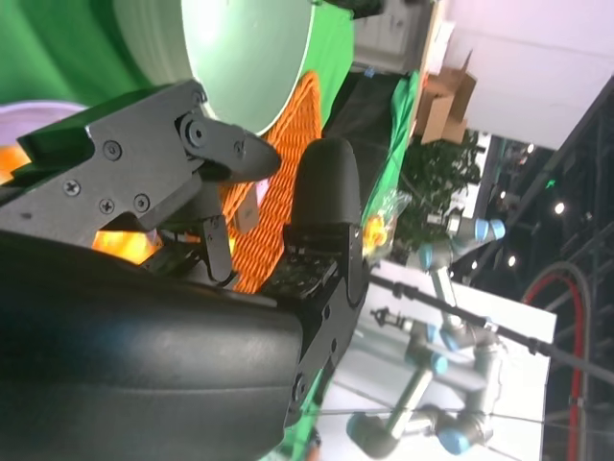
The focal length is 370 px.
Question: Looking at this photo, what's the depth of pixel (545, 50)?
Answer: ~6.2 ft

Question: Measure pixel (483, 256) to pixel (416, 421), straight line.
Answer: ~12.0 ft

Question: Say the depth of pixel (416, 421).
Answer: ~5.0 ft

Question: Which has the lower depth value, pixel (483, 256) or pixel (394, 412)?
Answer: pixel (394, 412)

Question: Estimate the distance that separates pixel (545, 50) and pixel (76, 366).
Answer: ~7.8 ft

